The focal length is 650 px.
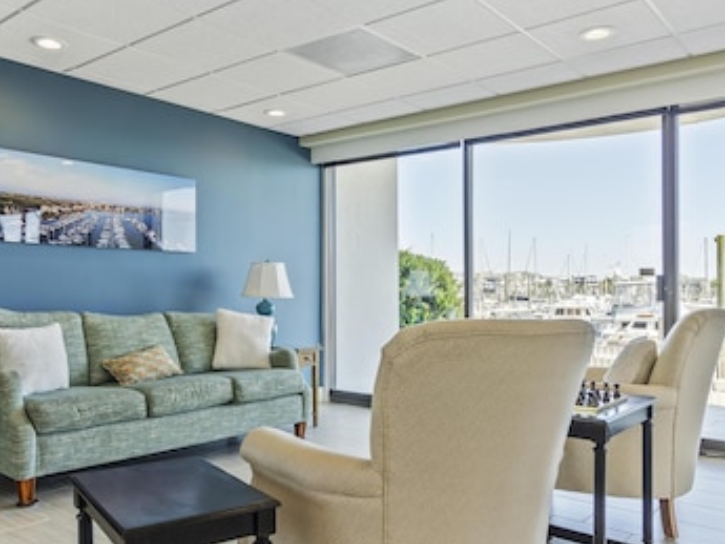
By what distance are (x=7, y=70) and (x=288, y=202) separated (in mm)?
2706

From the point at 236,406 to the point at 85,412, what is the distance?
3.54ft

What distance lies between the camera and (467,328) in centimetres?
145

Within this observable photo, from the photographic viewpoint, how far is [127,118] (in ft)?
16.0

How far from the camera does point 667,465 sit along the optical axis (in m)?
2.83

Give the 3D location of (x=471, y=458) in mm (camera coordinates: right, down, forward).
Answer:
(255, 444, 1535)

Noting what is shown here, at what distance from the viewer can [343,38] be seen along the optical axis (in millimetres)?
3872

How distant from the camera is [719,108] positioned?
4.57 metres

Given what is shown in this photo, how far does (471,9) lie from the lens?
3499 mm

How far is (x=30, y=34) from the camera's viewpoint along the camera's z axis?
12.2 ft

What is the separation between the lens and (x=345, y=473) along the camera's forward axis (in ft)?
5.15

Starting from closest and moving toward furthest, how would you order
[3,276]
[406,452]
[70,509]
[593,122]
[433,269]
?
1. [406,452]
2. [70,509]
3. [3,276]
4. [593,122]
5. [433,269]

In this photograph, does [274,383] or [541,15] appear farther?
[274,383]

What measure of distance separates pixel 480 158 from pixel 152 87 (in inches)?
109

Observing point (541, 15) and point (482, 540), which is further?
point (541, 15)

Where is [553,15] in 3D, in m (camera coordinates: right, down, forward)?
(1.01, -1.37, 3.61)

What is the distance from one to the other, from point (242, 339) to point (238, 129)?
2.03 m

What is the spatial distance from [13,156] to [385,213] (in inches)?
136

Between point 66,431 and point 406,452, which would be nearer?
point 406,452

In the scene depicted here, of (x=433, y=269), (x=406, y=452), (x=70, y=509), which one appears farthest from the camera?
(x=433, y=269)

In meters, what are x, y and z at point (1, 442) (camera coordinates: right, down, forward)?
(-1.87, 0.88, 3.23)

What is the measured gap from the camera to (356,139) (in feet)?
20.3

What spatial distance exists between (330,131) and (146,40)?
2558 millimetres
